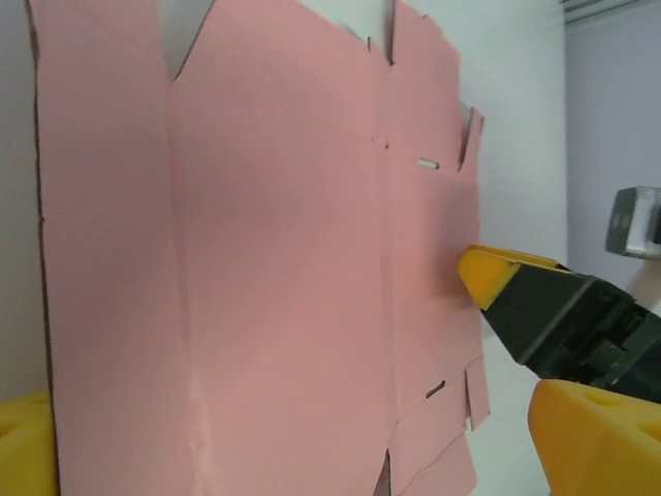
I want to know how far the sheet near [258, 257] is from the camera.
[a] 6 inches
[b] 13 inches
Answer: a
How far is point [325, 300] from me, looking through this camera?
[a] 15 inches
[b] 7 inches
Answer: b
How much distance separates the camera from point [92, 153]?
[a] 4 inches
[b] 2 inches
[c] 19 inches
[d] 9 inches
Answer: a
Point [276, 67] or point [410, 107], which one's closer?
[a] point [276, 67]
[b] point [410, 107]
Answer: a
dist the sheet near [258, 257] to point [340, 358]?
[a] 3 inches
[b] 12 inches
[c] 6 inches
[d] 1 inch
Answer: a
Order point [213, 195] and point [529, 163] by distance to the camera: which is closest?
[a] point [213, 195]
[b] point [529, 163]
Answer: a
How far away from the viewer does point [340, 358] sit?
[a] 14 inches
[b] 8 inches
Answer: b
